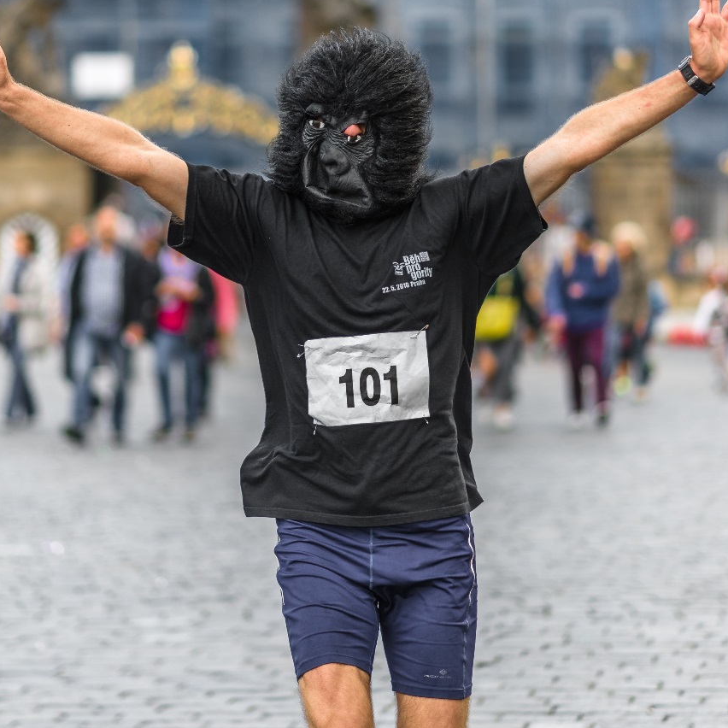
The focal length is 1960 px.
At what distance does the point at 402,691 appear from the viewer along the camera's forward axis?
12.2 feet

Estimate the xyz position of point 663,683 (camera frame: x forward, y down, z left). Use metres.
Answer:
(6.03, 0.99, -0.92)

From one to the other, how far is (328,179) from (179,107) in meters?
28.0

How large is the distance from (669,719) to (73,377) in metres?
9.65

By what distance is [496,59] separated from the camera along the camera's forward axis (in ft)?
195

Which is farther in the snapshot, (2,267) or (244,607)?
(2,267)

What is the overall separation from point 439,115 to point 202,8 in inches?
357

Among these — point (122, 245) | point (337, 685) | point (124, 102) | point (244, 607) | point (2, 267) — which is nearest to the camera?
point (337, 685)

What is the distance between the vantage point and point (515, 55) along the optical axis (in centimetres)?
5968

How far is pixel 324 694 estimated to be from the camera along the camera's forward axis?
11.8ft

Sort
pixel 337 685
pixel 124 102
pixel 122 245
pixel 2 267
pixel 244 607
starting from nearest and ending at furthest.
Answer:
pixel 337 685 → pixel 244 607 → pixel 122 245 → pixel 2 267 → pixel 124 102

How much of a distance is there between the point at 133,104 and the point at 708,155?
29948 millimetres

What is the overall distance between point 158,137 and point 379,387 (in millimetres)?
31379

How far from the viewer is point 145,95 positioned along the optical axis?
103ft

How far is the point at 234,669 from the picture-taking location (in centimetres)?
637

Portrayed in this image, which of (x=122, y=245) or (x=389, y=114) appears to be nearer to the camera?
(x=389, y=114)

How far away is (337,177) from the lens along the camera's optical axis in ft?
12.3

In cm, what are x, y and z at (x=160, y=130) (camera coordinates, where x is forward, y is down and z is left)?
(3145, -376, 328)

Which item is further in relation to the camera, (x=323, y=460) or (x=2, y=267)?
(x=2, y=267)

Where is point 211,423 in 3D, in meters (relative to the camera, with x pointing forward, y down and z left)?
(16.48, 0.50, 1.29)

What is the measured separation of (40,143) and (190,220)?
29.9 metres

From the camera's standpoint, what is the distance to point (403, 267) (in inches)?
147

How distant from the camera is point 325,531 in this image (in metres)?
3.73
